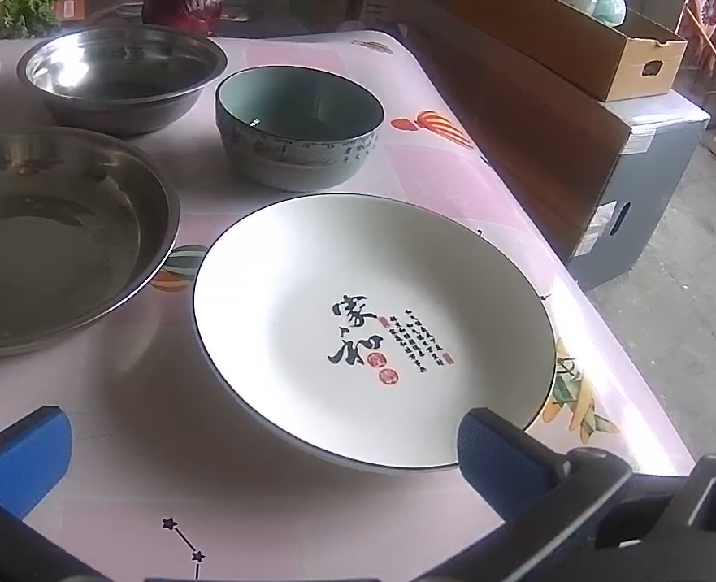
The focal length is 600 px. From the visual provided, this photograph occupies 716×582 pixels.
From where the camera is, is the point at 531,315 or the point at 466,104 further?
the point at 466,104

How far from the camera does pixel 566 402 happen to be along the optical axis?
326 millimetres

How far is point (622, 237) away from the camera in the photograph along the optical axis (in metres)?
1.145

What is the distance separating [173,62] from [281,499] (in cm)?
39.9

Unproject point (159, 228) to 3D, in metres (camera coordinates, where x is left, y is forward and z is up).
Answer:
(0.105, 0.312, 0.034)

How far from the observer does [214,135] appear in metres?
0.445

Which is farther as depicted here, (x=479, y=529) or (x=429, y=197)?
(x=429, y=197)

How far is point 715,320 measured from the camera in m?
1.259

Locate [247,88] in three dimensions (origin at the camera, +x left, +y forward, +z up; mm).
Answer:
(77, 417, 147)

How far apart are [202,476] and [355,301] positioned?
131 millimetres

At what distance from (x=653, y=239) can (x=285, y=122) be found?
4.323 feet

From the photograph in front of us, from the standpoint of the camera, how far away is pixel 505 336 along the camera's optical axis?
0.322m

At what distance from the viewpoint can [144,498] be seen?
0.760 feet

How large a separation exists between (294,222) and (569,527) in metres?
0.288

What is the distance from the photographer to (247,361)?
280 millimetres

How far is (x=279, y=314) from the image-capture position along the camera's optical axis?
31.3 centimetres

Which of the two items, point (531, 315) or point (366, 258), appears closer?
point (531, 315)

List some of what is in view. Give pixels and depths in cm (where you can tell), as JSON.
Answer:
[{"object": "cardboard box", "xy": [571, 36], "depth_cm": 91.2}, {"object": "dark ceramic bowl", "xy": [299, 126]}]
